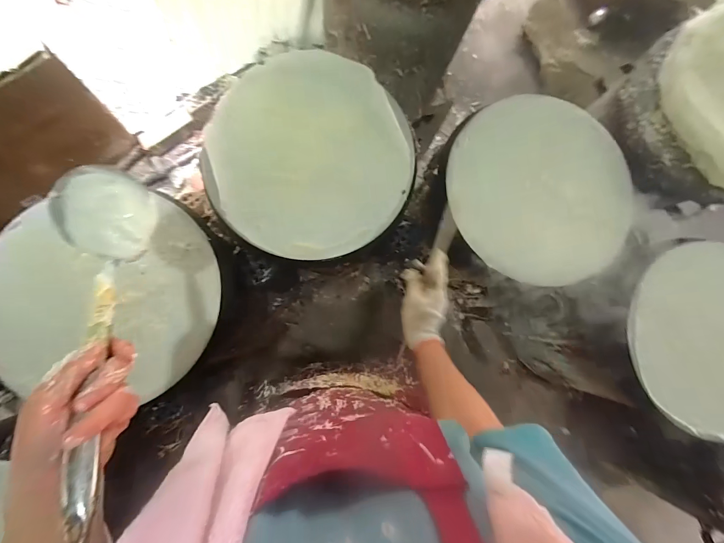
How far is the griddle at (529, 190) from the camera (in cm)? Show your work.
Opposite edges: (539, 94), (539, 286)
Real size ~ 38.0 cm
Size in the image = 286 - 94 = 192 px
Focal length ~ 330 px
Distance = focal length * real size / size in the image = 330 * 38.0 / 192 = 65.3 cm
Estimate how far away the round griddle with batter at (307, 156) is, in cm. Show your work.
Opposite edges: (200, 154), (415, 154)
Real size ~ 40.1 cm
Size in the image = 415 - 200 = 215 px
Distance = focal length * real size / size in the image = 330 * 40.1 / 215 = 61.5 cm
